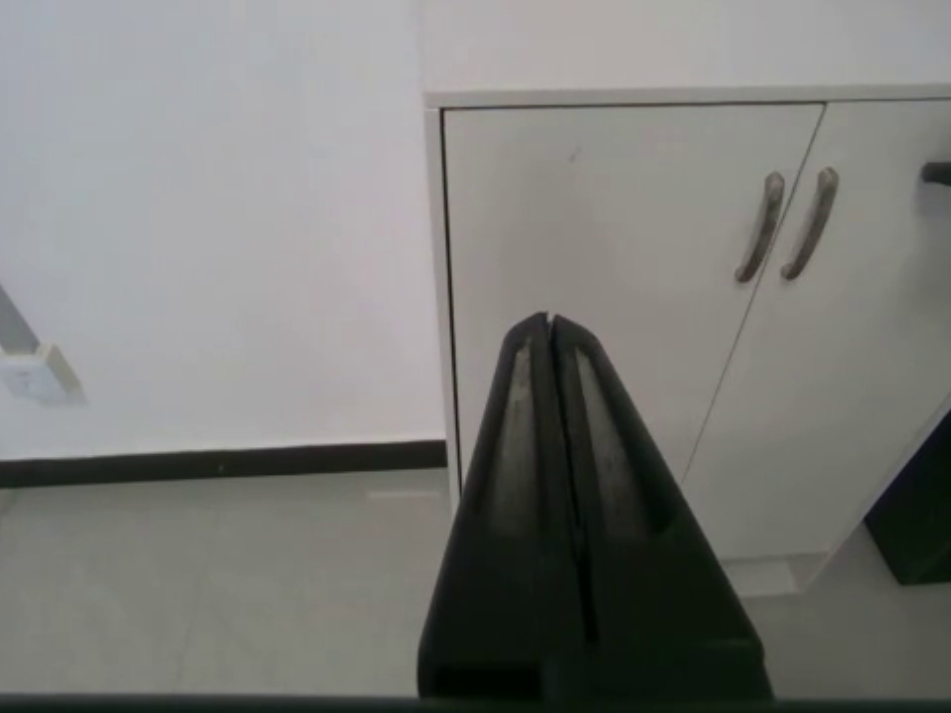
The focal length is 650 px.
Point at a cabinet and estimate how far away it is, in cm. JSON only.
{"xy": [619, 258], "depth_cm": 45.4}
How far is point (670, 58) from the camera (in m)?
0.385
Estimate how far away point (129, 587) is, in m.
0.909
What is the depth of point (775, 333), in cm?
52.7
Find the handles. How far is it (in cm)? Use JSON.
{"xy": [813, 224], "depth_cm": 44.3}
